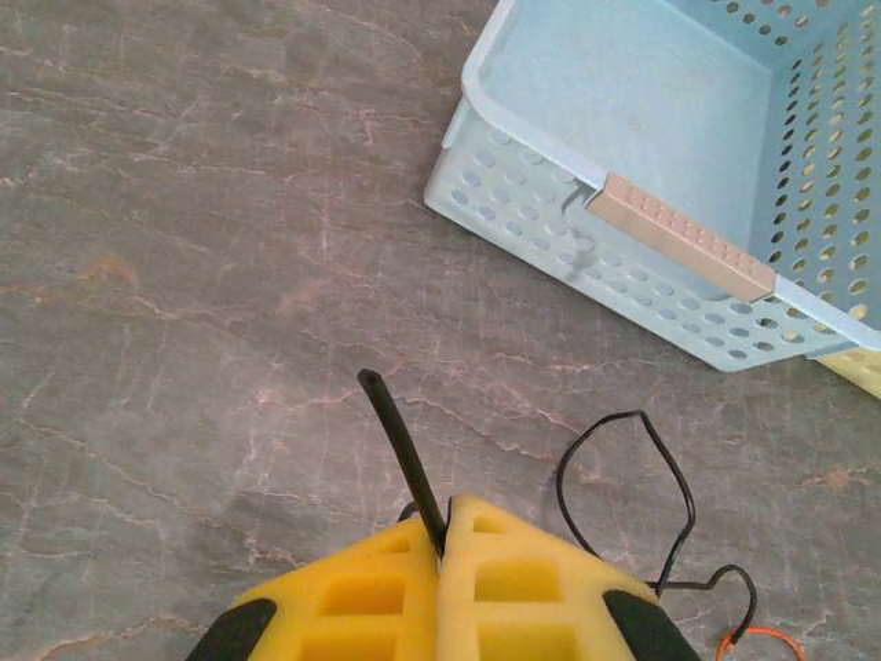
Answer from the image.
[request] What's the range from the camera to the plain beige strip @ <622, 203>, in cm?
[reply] That's 19.8cm.
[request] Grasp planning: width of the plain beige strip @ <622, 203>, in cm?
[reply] That'd be about 1.5cm.
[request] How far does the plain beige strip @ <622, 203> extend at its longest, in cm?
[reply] My estimate is 7.8cm.
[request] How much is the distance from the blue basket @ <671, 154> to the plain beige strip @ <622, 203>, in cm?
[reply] Roughly 17.4cm.
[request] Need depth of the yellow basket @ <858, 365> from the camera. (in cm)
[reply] Close to 30.7cm.
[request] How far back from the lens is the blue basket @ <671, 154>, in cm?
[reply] 33.8cm, roughly.
